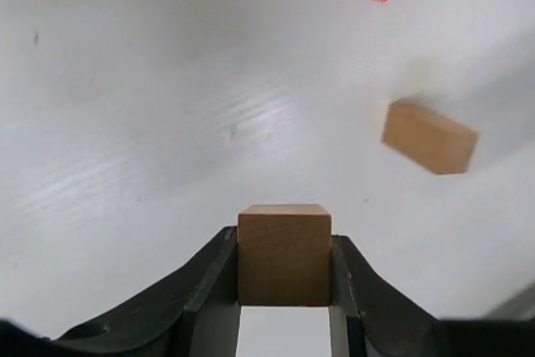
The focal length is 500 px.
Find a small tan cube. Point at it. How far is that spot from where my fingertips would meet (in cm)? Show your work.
Where the fingertips would meet: at (285, 241), depth ≈ 14.9 cm
Small tan cube: at (284, 239), depth ≈ 13.0 cm
Ahead = object depth − fingertip depth = 13.0 − 14.9 = -1.9 cm
Right of the fingertips ≈ 0.1 cm
Down from the fingertips ≈ -0.3 cm
Straight-line distance = √(ahead² + right² + down²) = √((-1.9)² + 0.1² + (-0.3)²) = 1.9 cm
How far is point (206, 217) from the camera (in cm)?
26.7
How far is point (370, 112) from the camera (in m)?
0.290
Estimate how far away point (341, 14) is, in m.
0.252
